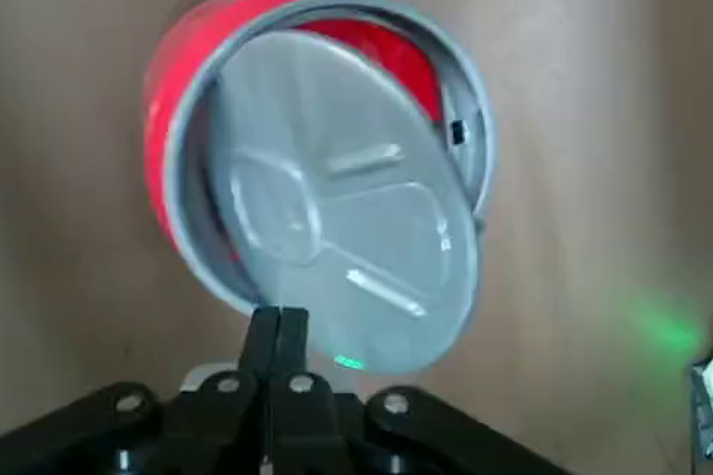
Edge to edge, how wide is the lid at x=345, y=207?
A) 4.3 inches B) 9.2 inches
A
Sanity check: how long is the lid at x=345, y=207 really?
A) 25.3 inches B) 12.6 inches C) 6.2 inches D) 3.1 inches
C
